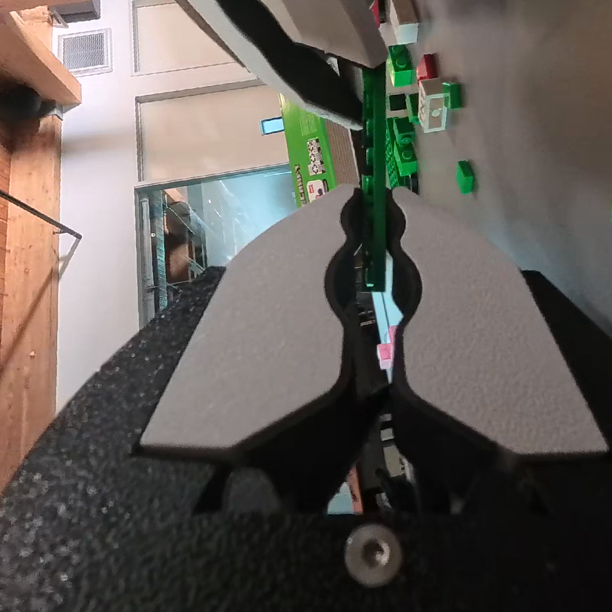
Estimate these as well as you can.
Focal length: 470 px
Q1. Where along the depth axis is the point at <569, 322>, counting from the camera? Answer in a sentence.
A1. The depth at the point at <569, 322> is 79 mm.

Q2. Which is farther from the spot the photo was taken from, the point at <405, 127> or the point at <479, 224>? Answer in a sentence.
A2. Between the point at <405, 127> and the point at <479, 224>, the object deeper in the scene is the point at <405, 127>.

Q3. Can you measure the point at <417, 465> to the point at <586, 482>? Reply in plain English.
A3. Straight-line distance, the point at <417, 465> to the point at <586, 482>: 26 mm.

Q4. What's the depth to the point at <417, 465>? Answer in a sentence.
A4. The distance from the camera to the point at <417, 465> is 80 mm.

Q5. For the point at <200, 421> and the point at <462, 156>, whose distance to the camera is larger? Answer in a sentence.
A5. Given the point at <200, 421> and the point at <462, 156>, the farther one from the lens is the point at <462, 156>.

